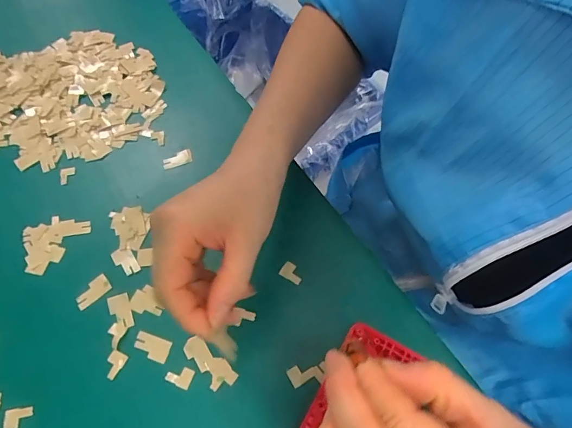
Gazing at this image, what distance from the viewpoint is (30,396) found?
0.288m

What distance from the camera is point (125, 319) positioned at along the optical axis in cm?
31.2

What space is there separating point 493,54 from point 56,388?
354 mm

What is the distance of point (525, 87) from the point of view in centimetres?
21.4

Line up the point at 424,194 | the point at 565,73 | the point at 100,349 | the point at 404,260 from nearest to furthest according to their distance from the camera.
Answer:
the point at 565,73 < the point at 424,194 < the point at 100,349 < the point at 404,260

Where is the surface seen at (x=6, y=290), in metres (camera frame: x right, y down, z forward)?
(-0.222, 0.061, 0.326)

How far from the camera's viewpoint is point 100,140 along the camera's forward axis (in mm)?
396

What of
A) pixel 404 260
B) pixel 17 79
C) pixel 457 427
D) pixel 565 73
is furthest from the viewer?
pixel 17 79

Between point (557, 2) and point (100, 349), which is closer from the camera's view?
point (557, 2)

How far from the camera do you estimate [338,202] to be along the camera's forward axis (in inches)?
16.90

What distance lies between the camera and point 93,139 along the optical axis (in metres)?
0.396

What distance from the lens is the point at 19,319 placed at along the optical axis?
316 mm

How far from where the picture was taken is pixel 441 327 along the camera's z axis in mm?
348

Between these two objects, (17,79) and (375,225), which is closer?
(375,225)

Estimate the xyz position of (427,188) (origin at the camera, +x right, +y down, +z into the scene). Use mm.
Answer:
(92, -17, 268)

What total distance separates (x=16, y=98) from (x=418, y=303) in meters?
0.445

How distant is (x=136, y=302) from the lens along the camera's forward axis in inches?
12.52

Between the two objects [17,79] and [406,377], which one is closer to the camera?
[406,377]

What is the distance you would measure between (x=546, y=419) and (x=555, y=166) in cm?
17.7

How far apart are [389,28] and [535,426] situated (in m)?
0.302

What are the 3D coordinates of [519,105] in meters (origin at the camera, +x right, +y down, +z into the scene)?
(0.124, -0.058, 0.218)

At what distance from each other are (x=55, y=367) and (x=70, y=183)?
163mm

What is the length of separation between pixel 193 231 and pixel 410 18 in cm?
18.3
